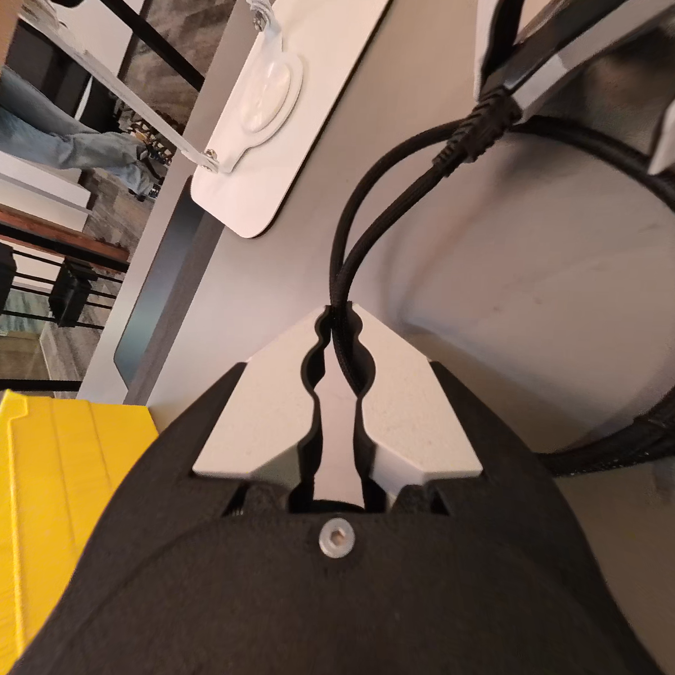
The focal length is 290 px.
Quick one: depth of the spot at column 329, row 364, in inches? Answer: 7.4 in, roughly.
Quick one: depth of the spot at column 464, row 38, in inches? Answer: 6.7 in, roughly.
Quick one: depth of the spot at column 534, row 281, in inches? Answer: 5.2 in, roughly.
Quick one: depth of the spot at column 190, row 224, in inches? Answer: 12.7 in, roughly.
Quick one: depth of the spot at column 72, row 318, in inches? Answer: 59.6 in, roughly.
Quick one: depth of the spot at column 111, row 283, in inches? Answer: 92.7 in, roughly.
